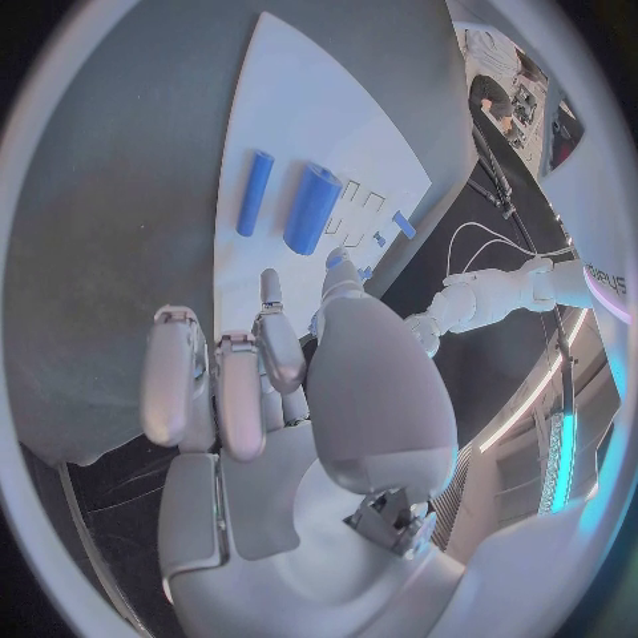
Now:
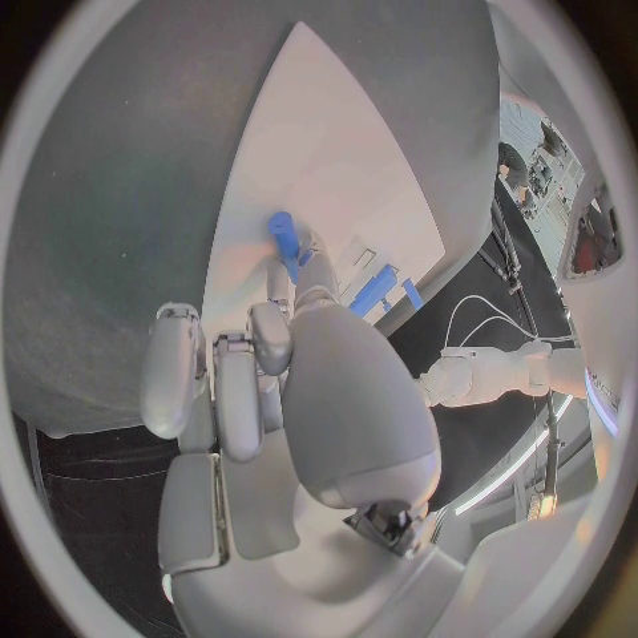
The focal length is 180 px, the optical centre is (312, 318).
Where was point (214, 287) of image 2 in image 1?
[224, 253]
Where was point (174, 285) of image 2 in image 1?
[189, 260]
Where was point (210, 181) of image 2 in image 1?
[209, 162]
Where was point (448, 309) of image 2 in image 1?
[446, 239]
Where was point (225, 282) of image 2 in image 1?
[232, 245]
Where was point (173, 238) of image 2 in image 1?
[184, 217]
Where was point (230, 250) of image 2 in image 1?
[233, 215]
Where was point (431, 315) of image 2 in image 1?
[430, 250]
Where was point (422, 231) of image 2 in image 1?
[401, 164]
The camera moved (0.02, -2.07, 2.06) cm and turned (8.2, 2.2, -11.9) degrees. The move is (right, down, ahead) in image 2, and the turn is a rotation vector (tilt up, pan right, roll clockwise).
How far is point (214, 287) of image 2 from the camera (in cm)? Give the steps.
In image 1: (224, 253)
Lens distortion: too large to triangulate
Depth: about 11.5 cm
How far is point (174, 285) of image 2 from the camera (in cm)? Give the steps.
In image 1: (189, 260)
Lens distortion: too large to triangulate
Depth: about 9.9 cm
